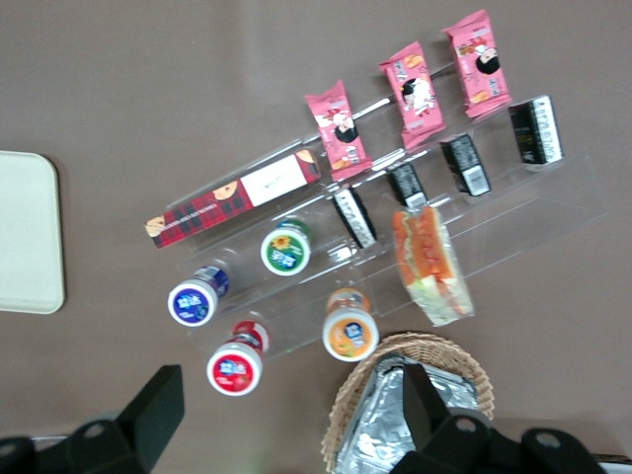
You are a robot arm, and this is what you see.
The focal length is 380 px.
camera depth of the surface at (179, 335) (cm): 65
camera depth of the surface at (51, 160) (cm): 60
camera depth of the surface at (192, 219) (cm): 49
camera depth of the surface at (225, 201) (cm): 48
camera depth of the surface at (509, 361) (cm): 63
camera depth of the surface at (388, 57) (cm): 54
